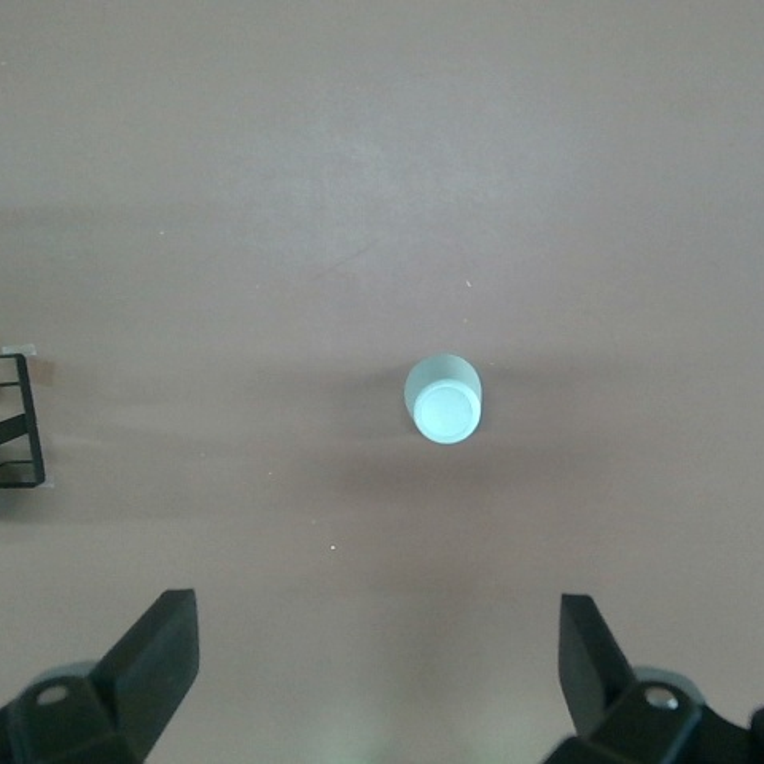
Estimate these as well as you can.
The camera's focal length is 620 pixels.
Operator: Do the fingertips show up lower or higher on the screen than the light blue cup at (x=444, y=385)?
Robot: lower
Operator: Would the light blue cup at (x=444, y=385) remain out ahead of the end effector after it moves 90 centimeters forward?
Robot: no
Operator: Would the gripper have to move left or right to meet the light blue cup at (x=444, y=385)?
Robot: right
